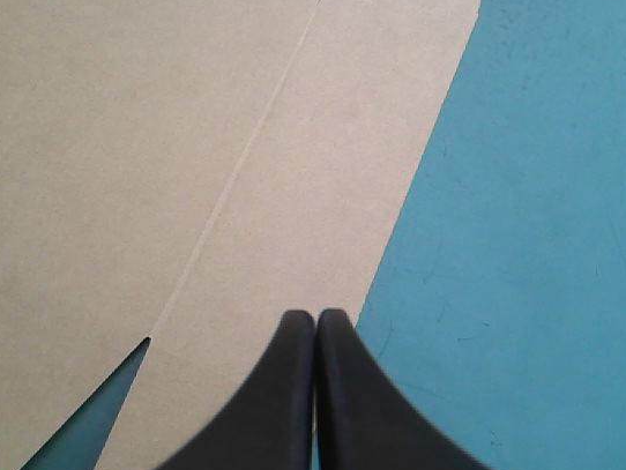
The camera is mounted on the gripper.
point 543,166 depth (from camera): 36.8 cm
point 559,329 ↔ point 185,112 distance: 25.7 cm
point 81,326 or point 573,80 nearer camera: point 81,326
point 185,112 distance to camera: 33.4 cm
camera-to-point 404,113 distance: 35.9 cm
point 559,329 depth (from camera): 34.8 cm
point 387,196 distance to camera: 34.5 cm
